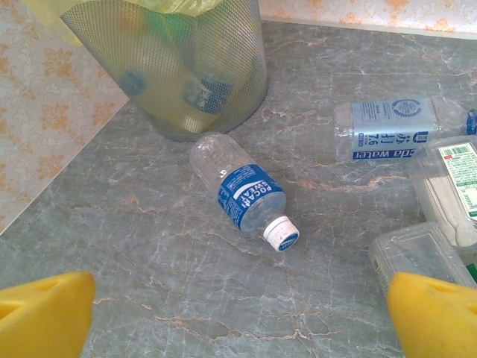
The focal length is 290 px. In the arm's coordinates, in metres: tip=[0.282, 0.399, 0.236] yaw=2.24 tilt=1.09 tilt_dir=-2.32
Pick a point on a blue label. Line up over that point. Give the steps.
Blue label: pixel (246, 194)
Going straight down, the gripper lands at: (307, 346)
Error right in the image ~ -0.038 m
Error up in the image ~ 0.129 m
Image right, in the arm's axes = (cos(yaw), sin(yaw)) = (cos(2.24), sin(2.24)) = (-0.620, 0.784)
Image up, in the arm's axes = (-sin(yaw), cos(yaw)) = (-0.784, -0.620)
Move = error right * image right + error up * image up = -0.038 * (-0.620, 0.784) + 0.129 * (-0.784, -0.620) = (-0.078, -0.110) m
Target = tip + move = (0.282, 0.399) + (-0.078, -0.110) = (0.204, 0.289) m
Distance to move = sqrt((-0.078)**2 + (-0.110)**2) = 0.135 m
Lined up to begin with (within 0.02 m)? 0.135 >= 0.02, so no
